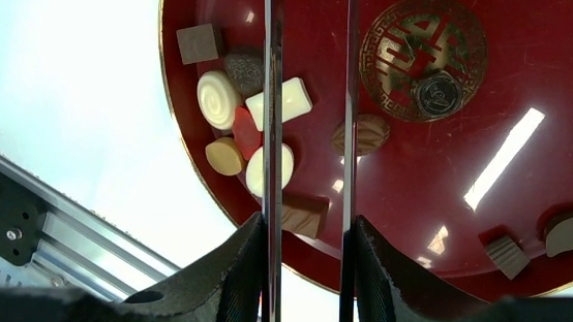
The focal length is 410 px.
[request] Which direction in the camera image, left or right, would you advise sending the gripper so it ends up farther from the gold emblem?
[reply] Left
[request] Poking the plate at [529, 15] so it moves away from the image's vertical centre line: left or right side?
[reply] Left
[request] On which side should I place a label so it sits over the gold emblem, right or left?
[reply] Right
